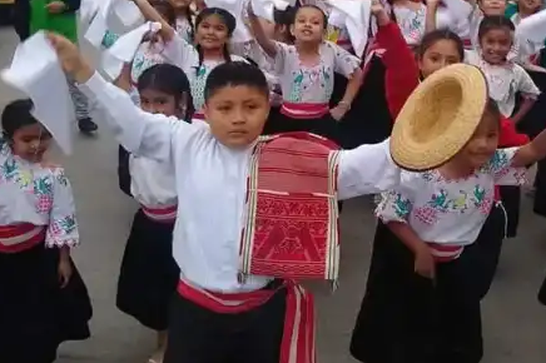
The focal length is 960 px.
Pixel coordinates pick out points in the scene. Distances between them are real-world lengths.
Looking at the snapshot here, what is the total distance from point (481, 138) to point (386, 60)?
4.45 feet

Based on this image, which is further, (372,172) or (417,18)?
(417,18)

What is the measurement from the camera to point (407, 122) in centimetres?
267

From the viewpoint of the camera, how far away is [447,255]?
3.34 metres

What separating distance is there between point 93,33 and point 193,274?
320cm

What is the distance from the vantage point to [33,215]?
3751mm

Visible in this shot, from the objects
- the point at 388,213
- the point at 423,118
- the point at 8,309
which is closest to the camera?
the point at 423,118

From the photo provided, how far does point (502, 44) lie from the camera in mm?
4697

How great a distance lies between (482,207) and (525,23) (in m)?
1.51

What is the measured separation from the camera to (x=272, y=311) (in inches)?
119

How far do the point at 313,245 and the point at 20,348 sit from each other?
5.11 feet

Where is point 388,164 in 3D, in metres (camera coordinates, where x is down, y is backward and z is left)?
(-0.05, -2.80, -0.34)

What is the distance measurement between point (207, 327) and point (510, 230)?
264 centimetres

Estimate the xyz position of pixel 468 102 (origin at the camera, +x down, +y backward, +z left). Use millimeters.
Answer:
(-216, -2566, -532)

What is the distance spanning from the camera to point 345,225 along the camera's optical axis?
585 centimetres

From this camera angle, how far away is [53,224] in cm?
378

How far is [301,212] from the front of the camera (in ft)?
9.23

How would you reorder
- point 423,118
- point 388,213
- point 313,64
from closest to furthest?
point 423,118
point 388,213
point 313,64

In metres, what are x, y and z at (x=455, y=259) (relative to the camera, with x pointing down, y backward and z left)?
(0.28, -3.35, -0.64)

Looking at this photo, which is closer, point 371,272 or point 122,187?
point 371,272

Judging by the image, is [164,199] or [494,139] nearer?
[494,139]

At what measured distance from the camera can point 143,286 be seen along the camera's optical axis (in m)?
3.99

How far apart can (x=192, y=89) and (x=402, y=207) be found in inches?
79.6
